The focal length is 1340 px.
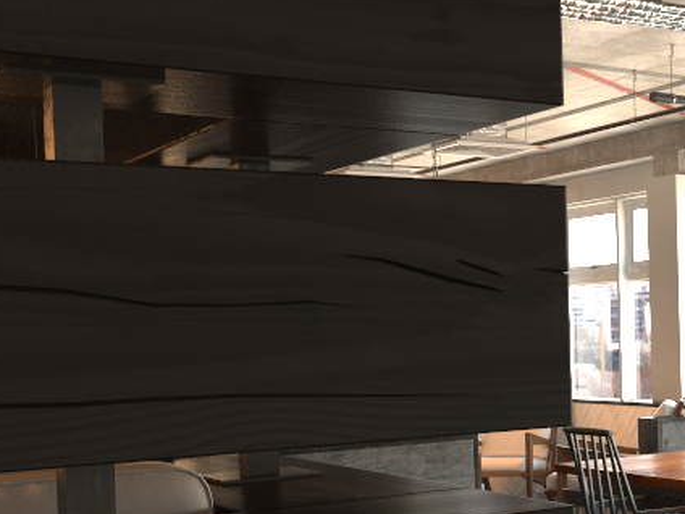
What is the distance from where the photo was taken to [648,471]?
571cm

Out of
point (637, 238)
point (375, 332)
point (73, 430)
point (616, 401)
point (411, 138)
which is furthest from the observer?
point (637, 238)

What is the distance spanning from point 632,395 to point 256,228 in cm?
1147

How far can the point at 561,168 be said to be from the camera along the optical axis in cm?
1300

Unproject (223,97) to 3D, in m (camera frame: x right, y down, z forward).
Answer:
(-0.12, -0.18, 1.68)

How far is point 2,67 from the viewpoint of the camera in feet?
5.04

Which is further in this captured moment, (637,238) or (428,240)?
(637,238)

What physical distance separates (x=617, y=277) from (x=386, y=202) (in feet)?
37.3

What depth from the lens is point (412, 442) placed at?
782 centimetres

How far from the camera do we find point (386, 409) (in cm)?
156

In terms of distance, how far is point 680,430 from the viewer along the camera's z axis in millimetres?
8406

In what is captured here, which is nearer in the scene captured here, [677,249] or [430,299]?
[430,299]

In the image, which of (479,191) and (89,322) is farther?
(479,191)

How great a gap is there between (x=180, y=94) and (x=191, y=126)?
340 millimetres

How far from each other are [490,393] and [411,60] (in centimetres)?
38

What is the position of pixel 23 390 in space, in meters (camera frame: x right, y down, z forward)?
(-0.27, 0.13, 1.45)

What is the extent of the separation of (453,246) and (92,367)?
1.26 feet

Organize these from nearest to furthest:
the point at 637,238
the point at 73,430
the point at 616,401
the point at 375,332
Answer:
the point at 73,430, the point at 375,332, the point at 616,401, the point at 637,238

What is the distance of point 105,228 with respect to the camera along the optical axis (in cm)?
148

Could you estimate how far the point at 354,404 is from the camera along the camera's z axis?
5.08ft

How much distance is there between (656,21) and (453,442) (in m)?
2.71

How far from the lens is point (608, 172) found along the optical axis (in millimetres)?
12706

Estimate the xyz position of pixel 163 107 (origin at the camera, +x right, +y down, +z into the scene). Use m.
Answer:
(-0.19, -0.17, 1.76)
